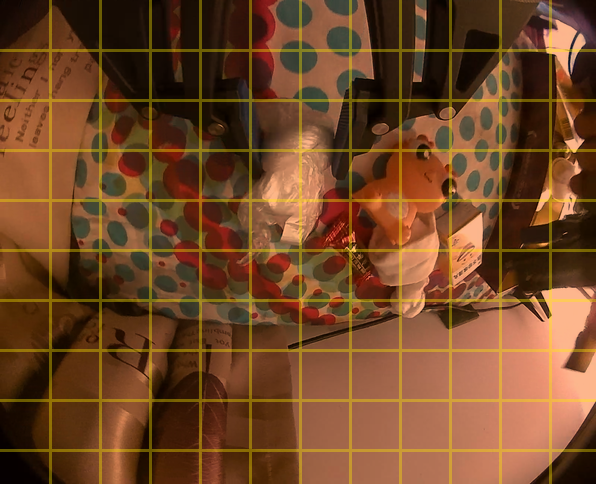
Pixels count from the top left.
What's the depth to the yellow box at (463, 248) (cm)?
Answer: 18.7 cm
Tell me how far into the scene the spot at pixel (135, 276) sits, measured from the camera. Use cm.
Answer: 18.3 cm
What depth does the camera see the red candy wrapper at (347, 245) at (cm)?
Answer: 18.3 cm
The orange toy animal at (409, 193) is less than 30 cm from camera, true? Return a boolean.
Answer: True
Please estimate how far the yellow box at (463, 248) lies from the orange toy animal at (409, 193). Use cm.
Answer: 11.9 cm
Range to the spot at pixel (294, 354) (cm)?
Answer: 23.3 cm
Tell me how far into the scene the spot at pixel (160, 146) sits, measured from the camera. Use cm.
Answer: 13.1 cm
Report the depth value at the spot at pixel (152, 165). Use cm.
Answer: 13.7 cm
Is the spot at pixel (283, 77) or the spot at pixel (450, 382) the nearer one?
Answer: The spot at pixel (283, 77)
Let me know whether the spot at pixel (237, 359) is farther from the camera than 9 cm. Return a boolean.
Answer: True
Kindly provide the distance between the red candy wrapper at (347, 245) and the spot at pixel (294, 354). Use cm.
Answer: 14.5 cm
